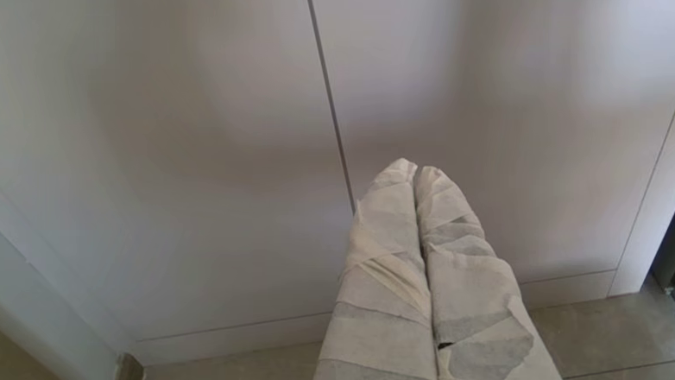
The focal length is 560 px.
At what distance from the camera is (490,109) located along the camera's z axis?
721mm

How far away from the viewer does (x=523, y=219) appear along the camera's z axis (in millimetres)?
890

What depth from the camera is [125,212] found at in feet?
2.560

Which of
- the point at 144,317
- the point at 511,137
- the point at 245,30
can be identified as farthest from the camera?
the point at 144,317

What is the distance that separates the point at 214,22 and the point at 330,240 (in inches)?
15.38

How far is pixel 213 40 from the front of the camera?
613mm

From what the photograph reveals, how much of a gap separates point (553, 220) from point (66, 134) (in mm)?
705

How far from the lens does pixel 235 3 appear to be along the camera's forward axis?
0.586 m

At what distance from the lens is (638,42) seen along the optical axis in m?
0.672

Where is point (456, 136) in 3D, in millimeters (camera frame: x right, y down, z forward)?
(154, -70, 750)

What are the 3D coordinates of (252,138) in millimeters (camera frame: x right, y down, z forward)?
(-106, -64, 714)

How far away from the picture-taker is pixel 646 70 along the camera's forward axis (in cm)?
70.4

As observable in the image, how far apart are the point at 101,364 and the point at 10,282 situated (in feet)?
0.832

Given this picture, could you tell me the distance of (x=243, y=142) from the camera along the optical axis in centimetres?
71.9

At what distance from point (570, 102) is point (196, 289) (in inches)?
24.67

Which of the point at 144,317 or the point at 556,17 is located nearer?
the point at 556,17

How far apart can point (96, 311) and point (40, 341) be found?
13.0cm

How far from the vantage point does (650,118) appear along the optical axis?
0.765m

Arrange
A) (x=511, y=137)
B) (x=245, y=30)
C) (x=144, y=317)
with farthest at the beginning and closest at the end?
(x=144, y=317)
(x=511, y=137)
(x=245, y=30)

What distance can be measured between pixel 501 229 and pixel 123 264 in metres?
0.581

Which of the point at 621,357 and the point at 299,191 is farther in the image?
the point at 621,357

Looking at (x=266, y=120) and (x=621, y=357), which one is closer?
(x=266, y=120)

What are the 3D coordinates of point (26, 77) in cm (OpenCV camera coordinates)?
(-32.8, -11.8, 62.0)
